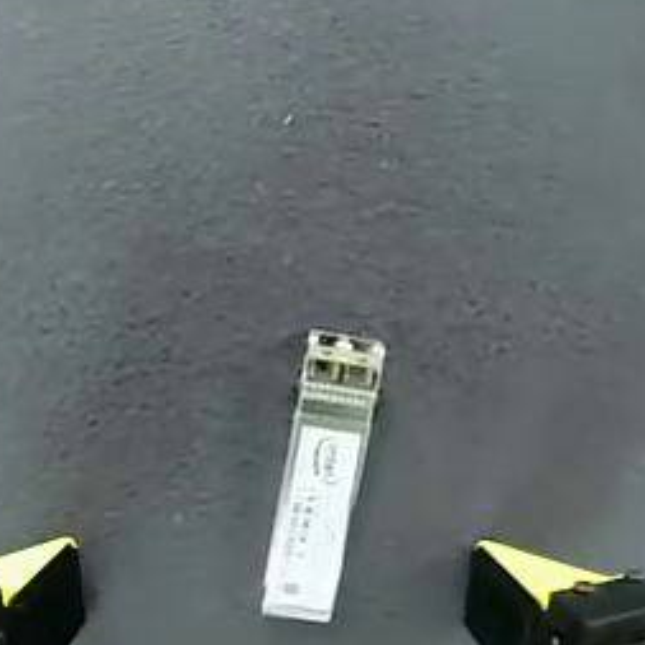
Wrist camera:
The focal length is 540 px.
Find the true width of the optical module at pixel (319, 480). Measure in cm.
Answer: 1.5 cm
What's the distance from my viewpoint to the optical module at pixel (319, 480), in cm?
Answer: 9.8 cm
